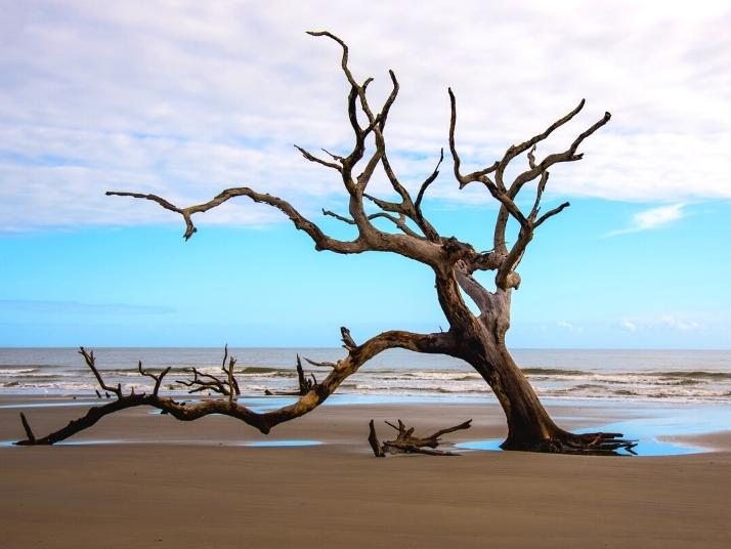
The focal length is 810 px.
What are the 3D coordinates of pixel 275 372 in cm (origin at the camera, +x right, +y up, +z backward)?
(-551, -602, -4998)

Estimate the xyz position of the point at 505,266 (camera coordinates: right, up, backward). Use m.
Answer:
(1.96, 0.11, -11.35)

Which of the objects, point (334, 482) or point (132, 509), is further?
point (334, 482)

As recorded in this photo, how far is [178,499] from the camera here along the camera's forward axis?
255 inches

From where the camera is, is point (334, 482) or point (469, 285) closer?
point (334, 482)

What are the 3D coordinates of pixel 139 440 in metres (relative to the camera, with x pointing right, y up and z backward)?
(-3.41, -2.51, -12.29)

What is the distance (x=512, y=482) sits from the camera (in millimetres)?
7631

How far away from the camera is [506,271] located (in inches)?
451

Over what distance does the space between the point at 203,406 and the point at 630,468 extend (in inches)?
196

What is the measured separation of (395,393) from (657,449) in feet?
61.0

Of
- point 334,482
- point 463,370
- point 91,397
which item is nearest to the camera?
point 334,482

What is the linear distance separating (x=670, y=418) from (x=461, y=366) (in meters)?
48.5

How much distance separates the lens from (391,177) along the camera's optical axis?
11621 millimetres

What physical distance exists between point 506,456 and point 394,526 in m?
5.11

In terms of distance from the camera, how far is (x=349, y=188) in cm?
1064

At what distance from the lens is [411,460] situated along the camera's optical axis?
31.8ft

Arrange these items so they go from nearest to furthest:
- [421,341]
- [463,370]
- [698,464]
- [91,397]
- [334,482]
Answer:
[334,482] < [698,464] < [421,341] < [91,397] < [463,370]

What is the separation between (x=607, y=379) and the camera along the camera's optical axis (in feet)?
137

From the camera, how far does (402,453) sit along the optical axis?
10.6m

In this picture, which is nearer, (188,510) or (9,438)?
(188,510)

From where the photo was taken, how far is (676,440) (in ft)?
43.2

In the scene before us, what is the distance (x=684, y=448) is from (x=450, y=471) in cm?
517

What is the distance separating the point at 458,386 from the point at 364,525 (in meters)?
30.2
